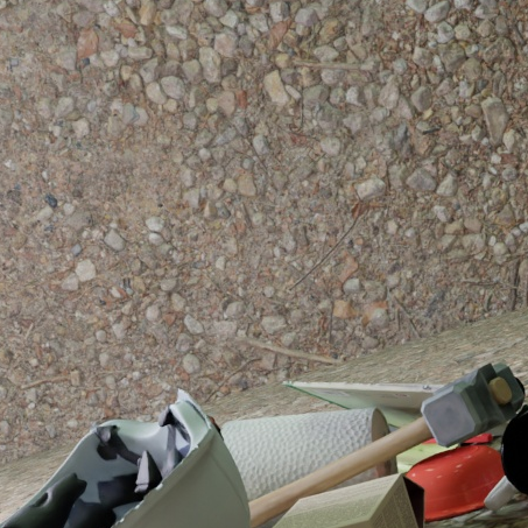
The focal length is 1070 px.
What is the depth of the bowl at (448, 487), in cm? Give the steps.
Edges: (411, 480), (496, 449)
Actual span ≈ 9.0 cm
Apparent span = √((496 - 411)² + (480 - 449)²) = 90 px
Distance = focal length × actual span / apparent span = 1070 × 9.0 / 90 = 107.0 cm
